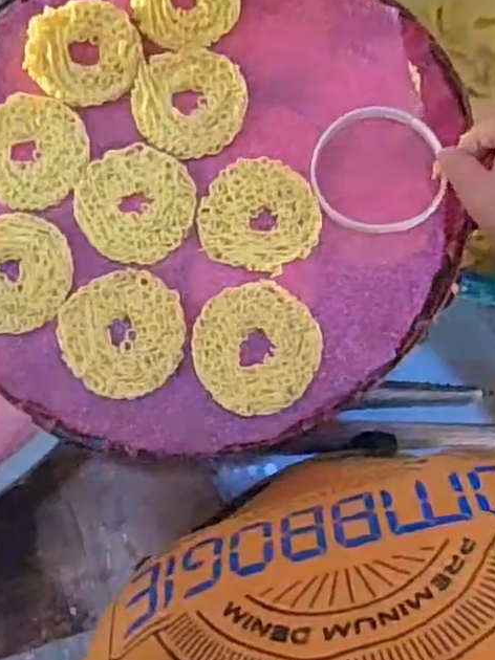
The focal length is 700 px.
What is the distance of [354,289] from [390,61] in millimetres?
163

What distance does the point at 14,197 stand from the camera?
0.47m

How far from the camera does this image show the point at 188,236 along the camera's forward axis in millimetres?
461

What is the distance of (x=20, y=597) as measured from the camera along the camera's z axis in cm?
59.4

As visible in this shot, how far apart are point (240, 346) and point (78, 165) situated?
0.549 feet

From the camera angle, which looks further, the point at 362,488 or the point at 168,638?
the point at 362,488

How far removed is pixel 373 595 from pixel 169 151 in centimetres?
31.4

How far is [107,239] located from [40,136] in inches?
3.54

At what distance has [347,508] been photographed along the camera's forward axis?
339 millimetres

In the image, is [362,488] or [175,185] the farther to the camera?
[175,185]

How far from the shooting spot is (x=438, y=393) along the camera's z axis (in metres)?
0.59

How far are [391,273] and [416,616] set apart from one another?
23.4 cm

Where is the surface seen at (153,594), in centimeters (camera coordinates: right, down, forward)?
(-4.3, 12.2, 33.2)

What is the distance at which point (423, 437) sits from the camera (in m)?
0.57

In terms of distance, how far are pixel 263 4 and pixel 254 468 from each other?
0.37m

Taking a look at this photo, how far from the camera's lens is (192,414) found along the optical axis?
0.45 m

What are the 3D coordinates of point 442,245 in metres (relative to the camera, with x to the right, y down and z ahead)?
(0.125, -0.055, 0.447)

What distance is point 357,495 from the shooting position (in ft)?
1.15

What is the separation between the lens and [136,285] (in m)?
0.46

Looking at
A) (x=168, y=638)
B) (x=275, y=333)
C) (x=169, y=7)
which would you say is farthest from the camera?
(x=169, y=7)

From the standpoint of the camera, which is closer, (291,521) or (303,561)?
(303,561)

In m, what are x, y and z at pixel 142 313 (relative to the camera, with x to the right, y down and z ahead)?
(-0.068, -0.011, 0.452)

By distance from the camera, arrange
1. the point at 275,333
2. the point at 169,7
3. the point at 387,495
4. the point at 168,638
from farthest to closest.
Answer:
the point at 169,7 → the point at 275,333 → the point at 387,495 → the point at 168,638
